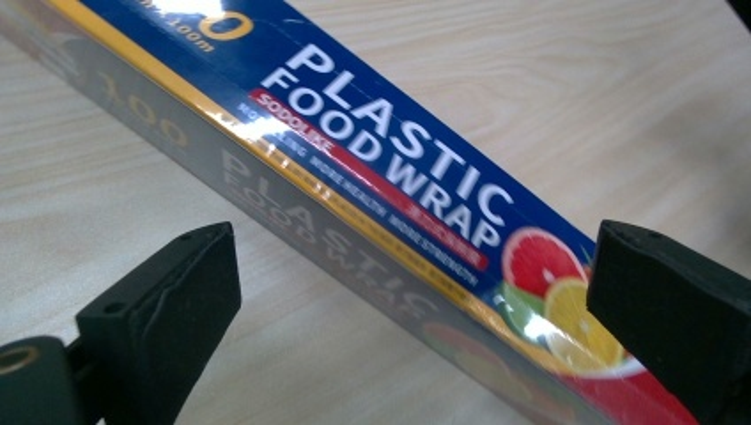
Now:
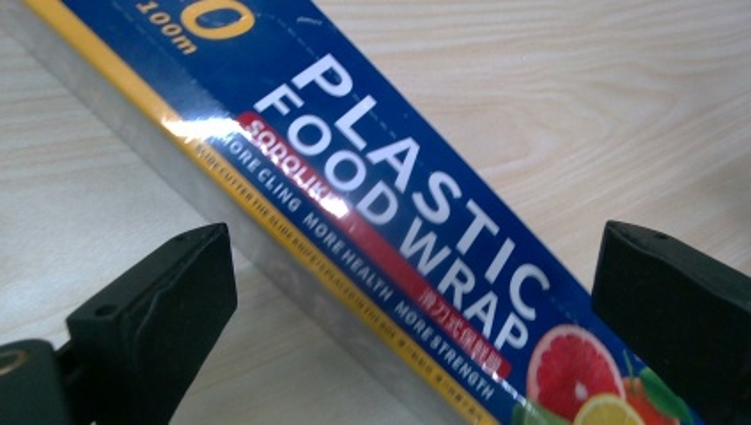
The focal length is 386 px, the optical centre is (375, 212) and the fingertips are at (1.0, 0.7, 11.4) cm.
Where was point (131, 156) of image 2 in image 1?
[159, 156]
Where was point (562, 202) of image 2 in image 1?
[528, 158]
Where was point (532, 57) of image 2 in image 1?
[483, 41]
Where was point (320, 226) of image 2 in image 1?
[324, 166]
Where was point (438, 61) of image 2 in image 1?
[402, 54]
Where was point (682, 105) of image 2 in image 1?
[622, 67]
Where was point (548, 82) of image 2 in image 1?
[501, 60]
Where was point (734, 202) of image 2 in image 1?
[681, 145]
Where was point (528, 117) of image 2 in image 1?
[488, 91]
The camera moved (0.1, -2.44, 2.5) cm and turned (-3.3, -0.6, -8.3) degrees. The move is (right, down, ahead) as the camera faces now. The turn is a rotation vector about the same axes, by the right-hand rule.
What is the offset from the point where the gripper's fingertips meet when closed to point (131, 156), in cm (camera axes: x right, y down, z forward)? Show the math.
In image 1: (159, 156)
Lens distortion: small
With the camera's turn undone = (159, 156) rotated by (3.3, 0.6, 8.3) degrees = (174, 103)
Disparity in y = 103 - 156 = -53 px
Pixels from centre = 103 - 212 = -109 px
Depth = (focal length * move down - pixels from centre * move ahead) / disparity = (386 * (-2.44) - (-109) * 2.5) / (-53) = (-941.84 - (-272.5)) / (-53) = -669.34 / (-53) = 12.6 cm
Right of the camera = (x - centre x) * depth / focal length = (131 - 375) * 12.6 / 386 = -8.0 cm
Down from the camera = (y - centre y) * depth / focal length = (156 - 212) * 12.6 / 386 = -1.8 cm
From the fingertips = (right, down, depth) - fingertips = (-8.0, -1.8, 12.6) - (1.0, 0.7, 11.4) = (-9.0, -2.5, 1.2) cm
If I closed now, would that point be between the fingertips? no
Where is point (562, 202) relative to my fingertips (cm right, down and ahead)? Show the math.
In image 1: (528, 158)
Lens distortion: small
With the camera's turn undone = (528, 158) rotated by (3.3, 0.6, 8.3) degrees = (542, 158)
Disparity in y = 158 - 202 = -44 px
Pixels from centre = 158 - 212 = -54 px
Depth = (focal length * move down - pixels from centre * move ahead) / disparity = (386 * (-2.44) - (-54) * 2.5) / (-44) = (-941.84 - (-135)) / (-44) = -806.84 / (-44) = 18.3 cm
Right of the camera = (x - centre x) * depth / focal length = (562 - 375) * 18.3 / 386 = 8.9 cm
Down from the camera = (y - centre y) * depth / focal length = (202 - 212) * 18.3 / 386 = -0.5 cm
From the fingertips = (right, down, depth) - fingertips = (8.9, -0.5, 18.3) - (1.0, 0.7, 11.4) = (7.9, -1.2, 6.9) cm
If I closed now, would that point be between the fingertips? no
